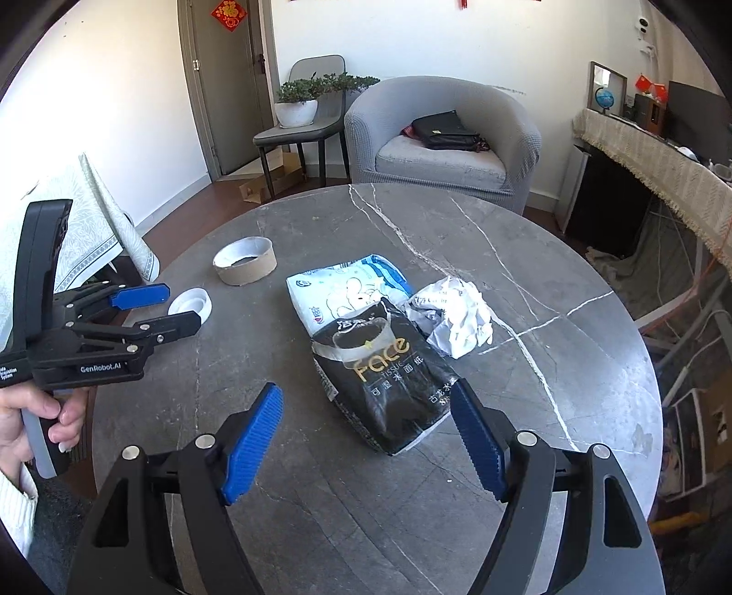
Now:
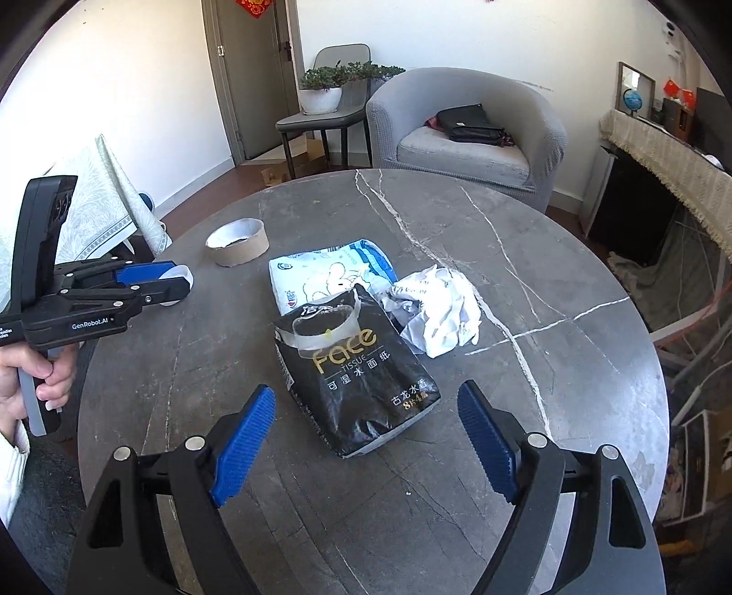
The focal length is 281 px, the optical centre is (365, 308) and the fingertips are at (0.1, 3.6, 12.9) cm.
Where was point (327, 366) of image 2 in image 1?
[368, 375]
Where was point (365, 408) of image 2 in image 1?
[407, 409]
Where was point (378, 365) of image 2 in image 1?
[413, 369]
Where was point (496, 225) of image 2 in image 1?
[488, 234]
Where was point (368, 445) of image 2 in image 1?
[414, 441]
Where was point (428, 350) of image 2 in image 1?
[453, 352]
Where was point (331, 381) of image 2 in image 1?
[373, 387]
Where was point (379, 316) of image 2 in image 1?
[407, 326]
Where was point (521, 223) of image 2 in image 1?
[510, 230]
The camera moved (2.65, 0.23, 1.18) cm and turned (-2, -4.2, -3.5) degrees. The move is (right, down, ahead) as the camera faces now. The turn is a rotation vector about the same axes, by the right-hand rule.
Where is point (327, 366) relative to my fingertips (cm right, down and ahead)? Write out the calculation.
Match in image 1: (368, 375)
Lens distortion: small
Corrected for the turn = (368, 375) rotated by (2, 4.2, 3.5) degrees = (385, 366)
Shift in x = 385 - 327 = 58 px
Pixels from centre = 385 - 365 = 20 px
Depth = (focal length · move right - pixels from centre · move ahead) / shift = (281 · 2.65 - 20 · 1.18) / 58 = (744.65 - 23.6) / 58 = 721.05 / 58 = 12.4 cm
Right of the camera = (x - centre x) · depth / focal length = (327 - 365) · 12.4 / 281 = -1.7 cm
Down from the camera = (y - centre y) · depth / focal length = (366 - 308) · 12.4 / 281 = 2.6 cm
From the fingertips = (right, down, depth) - fingertips = (-1.7, 2.6, 12.4) - (0.1, 3.6, 12.9) = (-1.8, -1.0, -0.5) cm
Between the fingers? maybe
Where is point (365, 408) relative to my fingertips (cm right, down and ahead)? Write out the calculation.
Match in image 1: (407, 409)
Lens distortion: small
Corrected for the turn = (407, 409) rotated by (2, 4.2, 3.5) degrees = (422, 402)
Shift in x = 422 - 365 = 57 px
Pixels from centre = 422 - 365 = 57 px
Depth = (focal length · move right - pixels from centre · move ahead) / shift = (281 · 2.65 - 57 · 1.18) / 57 = (744.65 - 67.26) / 57 = 677.39 / 57 = 11.9 cm
Right of the camera ≈ 0.0 cm
Down from the camera ≈ 4.4 cm
From the fingertips = (right, down, depth) - fingertips = (0.0, 4.4, 11.9) - (0.1, 3.6, 12.9) = (-0.1, 0.8, -1.0) cm
Between the fingers? yes
